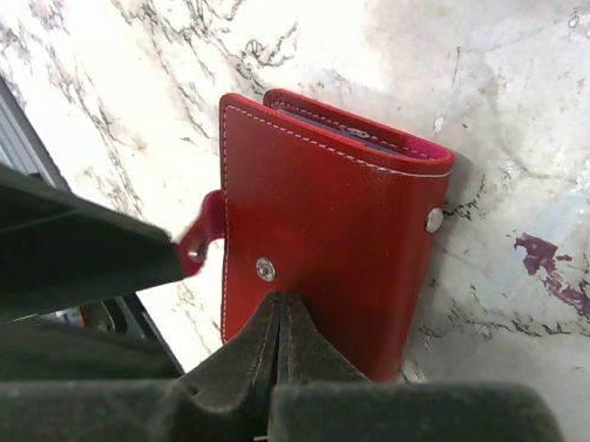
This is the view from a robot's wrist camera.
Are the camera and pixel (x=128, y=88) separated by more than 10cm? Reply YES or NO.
YES
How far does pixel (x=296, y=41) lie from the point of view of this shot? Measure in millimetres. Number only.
147
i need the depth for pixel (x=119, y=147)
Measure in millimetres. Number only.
278
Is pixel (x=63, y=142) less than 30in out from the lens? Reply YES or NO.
YES
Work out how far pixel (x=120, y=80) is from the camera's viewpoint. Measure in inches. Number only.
10.0
